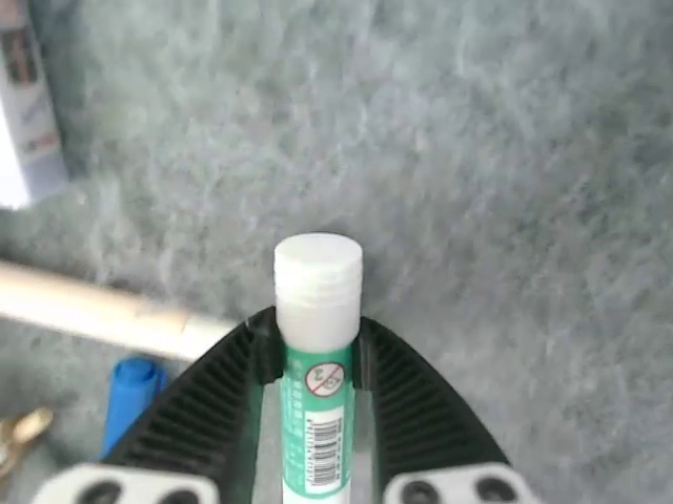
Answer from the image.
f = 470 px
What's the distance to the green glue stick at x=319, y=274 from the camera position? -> 10.5 cm
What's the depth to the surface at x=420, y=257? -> 12.2 cm
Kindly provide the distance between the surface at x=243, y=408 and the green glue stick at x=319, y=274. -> 3.2 cm
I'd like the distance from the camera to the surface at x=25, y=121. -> 10.0 cm
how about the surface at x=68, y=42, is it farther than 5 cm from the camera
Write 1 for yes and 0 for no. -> 1
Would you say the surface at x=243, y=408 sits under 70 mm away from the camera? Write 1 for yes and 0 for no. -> 0
